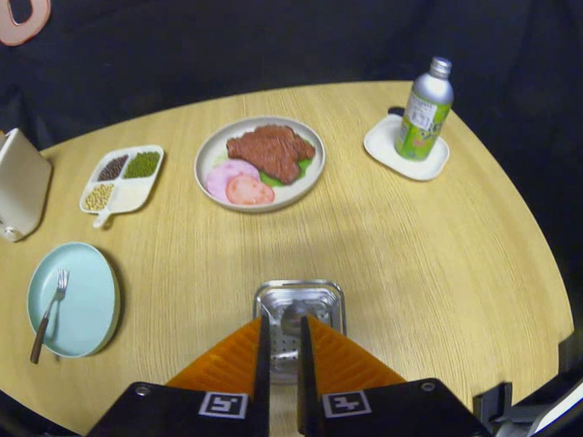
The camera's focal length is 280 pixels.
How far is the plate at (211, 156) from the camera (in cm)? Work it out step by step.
Actual size ≈ 20.7 cm
Edges: (195, 163), (323, 163)
Size in the image = 323 - 195 = 128 px
Distance from the camera = focal length * actual size / size in the image = 280 * 20.7 / 128 = 45.3 cm
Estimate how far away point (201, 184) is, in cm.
40.2
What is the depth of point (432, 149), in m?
0.411
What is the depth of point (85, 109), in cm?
61.1
